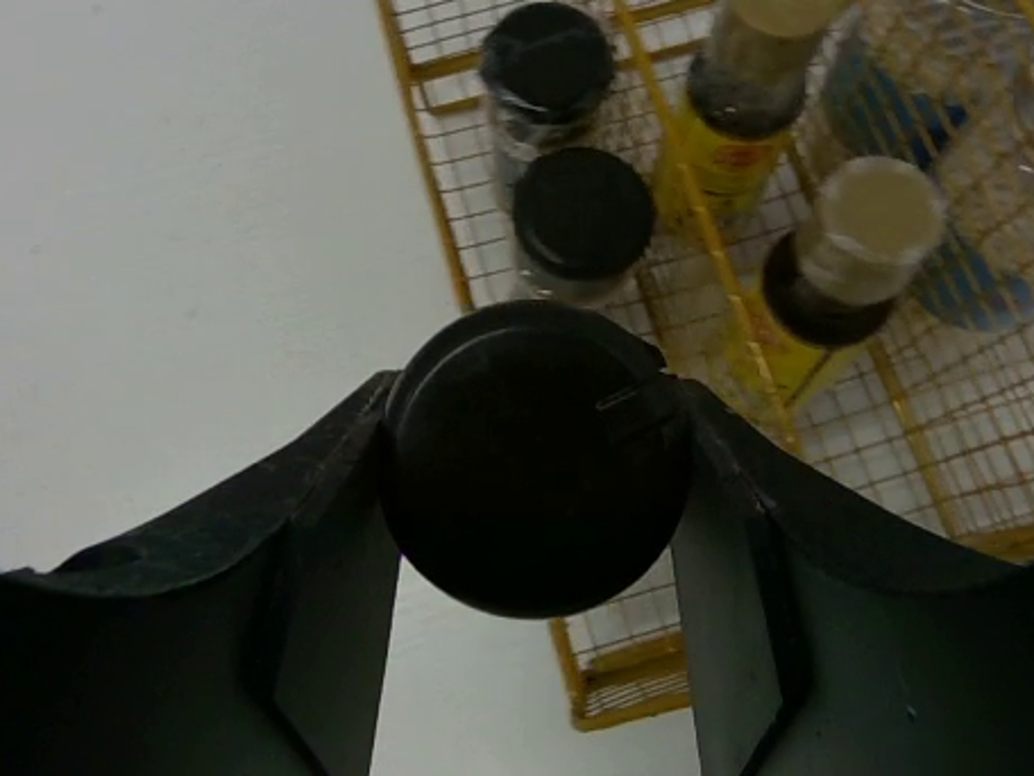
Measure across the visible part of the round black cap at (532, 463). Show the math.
Real span ≈ 4.2 cm
Edge pixels: (495, 614), (572, 306)
Span in pixels = √((572 - 495)² + (614 - 306)²) = 317 px
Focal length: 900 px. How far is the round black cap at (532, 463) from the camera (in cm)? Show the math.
Distance from the camera = focal length · real span / span in pixels = 900 · 4.2 / 317 = 11.9 cm
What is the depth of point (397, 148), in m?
0.42
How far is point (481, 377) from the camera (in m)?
0.12
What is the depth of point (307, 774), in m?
0.09
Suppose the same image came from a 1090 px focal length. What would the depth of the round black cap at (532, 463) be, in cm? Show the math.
Distance from the camera = focal length · real span / span in pixels = 1090 · 4.2 / 317 = 14.4 cm
